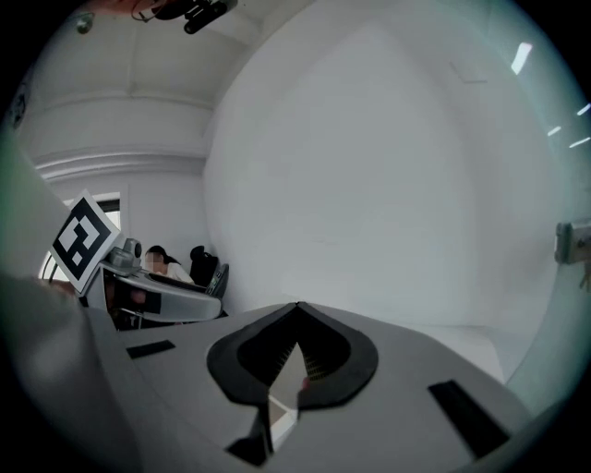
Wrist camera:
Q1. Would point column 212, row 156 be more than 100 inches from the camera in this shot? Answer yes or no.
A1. No

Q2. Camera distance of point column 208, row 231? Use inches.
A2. 59.2 inches

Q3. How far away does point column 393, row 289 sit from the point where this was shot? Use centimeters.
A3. 33.8 centimeters

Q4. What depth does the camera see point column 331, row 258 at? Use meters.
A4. 0.465 meters

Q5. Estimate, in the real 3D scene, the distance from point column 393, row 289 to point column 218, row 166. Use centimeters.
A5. 141.5 centimeters

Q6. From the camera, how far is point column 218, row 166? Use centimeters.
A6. 104.8 centimeters

